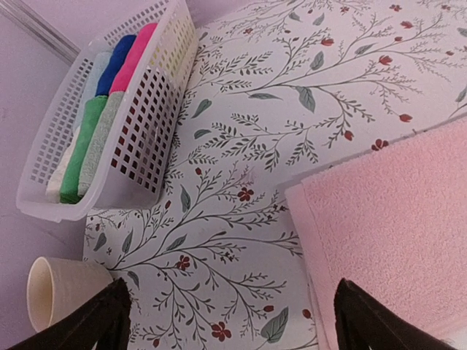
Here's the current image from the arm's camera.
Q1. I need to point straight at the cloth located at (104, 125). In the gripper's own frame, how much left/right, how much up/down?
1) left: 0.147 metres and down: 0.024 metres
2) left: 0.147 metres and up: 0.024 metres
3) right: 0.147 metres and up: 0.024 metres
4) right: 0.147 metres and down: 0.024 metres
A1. 2) left: 0.147 metres and up: 0.024 metres

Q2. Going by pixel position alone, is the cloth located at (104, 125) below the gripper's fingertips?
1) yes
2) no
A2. 2) no

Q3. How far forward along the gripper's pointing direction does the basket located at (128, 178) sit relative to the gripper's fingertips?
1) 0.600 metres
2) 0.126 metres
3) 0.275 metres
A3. 2) 0.126 metres

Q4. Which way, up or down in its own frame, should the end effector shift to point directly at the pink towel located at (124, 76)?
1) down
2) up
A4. 2) up

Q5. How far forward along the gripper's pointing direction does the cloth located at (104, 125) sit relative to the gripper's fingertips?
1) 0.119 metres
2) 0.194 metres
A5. 2) 0.194 metres

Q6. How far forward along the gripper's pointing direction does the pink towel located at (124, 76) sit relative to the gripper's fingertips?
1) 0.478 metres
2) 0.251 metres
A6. 2) 0.251 metres

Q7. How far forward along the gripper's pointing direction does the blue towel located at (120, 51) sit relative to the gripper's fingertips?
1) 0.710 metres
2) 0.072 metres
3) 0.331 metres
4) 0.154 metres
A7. 3) 0.331 metres

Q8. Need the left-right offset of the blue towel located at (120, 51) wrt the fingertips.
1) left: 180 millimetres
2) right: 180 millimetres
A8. 1) left: 180 millimetres

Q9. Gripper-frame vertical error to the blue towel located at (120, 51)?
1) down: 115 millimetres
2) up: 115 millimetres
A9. 2) up: 115 millimetres

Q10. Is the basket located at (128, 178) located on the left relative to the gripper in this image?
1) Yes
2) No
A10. 1) Yes

